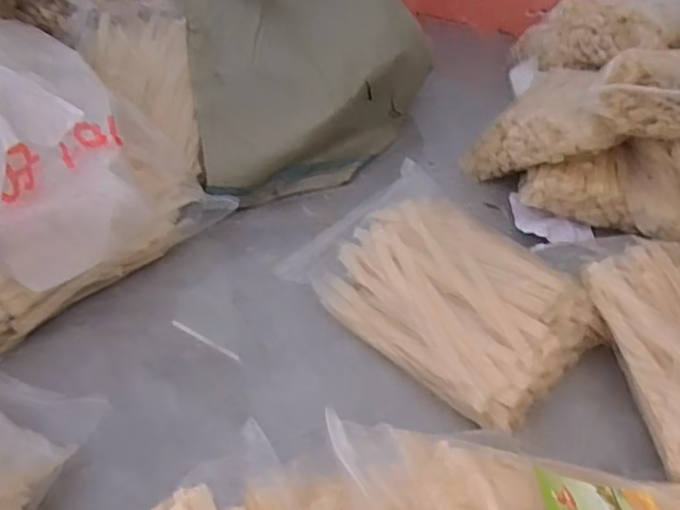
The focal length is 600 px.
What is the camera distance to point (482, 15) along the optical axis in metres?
1.577

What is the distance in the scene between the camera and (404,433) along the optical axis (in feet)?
1.748

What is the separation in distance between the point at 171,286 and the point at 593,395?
615mm

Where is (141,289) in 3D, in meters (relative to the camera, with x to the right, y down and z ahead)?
(-0.298, 0.052, 0.900)

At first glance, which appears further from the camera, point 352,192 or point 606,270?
point 352,192

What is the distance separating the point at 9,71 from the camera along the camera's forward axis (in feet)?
2.742

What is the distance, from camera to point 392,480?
19.32 inches

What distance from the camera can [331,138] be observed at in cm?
105.5

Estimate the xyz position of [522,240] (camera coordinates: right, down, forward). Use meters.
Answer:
(0.293, -0.023, 0.963)

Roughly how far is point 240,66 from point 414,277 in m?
0.499

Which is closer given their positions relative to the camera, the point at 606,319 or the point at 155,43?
the point at 606,319

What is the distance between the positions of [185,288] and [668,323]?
2.175 feet

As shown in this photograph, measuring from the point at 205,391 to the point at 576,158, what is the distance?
0.691 meters

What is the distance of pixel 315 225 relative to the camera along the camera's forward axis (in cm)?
103.0

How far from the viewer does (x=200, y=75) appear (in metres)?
1.023

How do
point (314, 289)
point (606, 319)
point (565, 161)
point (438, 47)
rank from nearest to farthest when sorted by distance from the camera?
point (606, 319)
point (314, 289)
point (565, 161)
point (438, 47)

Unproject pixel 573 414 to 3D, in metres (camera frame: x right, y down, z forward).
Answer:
(0.298, 0.204, 0.763)

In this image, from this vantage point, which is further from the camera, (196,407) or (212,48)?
(212,48)

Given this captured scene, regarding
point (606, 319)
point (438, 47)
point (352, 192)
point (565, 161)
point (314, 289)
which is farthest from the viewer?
point (438, 47)

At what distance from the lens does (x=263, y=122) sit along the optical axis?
39.77 inches

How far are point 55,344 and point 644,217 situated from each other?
33.85 inches

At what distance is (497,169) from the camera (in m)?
1.058

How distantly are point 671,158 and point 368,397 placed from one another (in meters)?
0.591
